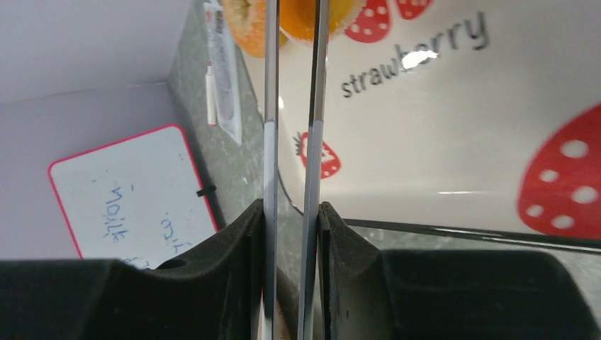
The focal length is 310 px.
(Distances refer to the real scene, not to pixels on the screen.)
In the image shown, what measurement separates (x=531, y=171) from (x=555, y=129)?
0.87 inches

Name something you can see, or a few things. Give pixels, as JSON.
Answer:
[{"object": "orange bun", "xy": [298, 18]}]

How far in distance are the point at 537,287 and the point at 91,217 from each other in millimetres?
773

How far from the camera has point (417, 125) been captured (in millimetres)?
188

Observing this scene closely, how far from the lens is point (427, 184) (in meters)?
0.195

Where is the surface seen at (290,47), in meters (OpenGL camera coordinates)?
(-0.013, 0.107, -0.271)

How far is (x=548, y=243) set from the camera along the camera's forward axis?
5.27 inches

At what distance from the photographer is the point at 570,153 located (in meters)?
0.129

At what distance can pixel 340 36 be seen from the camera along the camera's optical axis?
0.219 m

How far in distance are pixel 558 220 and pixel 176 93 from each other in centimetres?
71.3

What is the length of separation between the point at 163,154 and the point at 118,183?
0.365ft

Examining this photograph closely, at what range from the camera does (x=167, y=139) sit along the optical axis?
638mm

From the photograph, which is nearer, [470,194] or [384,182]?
[470,194]

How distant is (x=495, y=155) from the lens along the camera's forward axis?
15.5 cm

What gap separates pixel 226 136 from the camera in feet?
1.611

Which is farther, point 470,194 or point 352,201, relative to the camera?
point 352,201

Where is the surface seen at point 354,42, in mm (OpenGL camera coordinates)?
(33, 86, -210)
